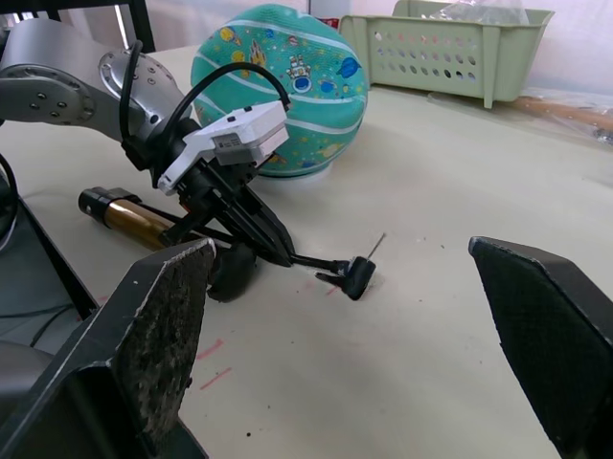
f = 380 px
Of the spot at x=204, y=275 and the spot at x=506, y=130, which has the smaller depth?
The spot at x=204, y=275.
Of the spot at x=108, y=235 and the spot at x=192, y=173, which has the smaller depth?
The spot at x=192, y=173.
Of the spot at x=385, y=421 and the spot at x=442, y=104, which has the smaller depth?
The spot at x=385, y=421.
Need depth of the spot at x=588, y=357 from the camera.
6.1 centimeters.
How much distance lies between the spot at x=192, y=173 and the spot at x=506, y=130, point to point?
45.2 centimeters.
